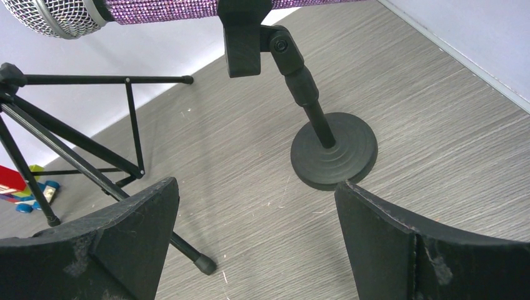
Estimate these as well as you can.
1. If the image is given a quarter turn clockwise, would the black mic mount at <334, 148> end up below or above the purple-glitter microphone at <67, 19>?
Below
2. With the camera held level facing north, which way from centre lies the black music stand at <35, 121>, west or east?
West
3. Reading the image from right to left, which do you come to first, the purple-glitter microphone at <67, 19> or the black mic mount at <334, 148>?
The black mic mount
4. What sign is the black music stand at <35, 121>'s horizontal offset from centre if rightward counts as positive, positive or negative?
Negative
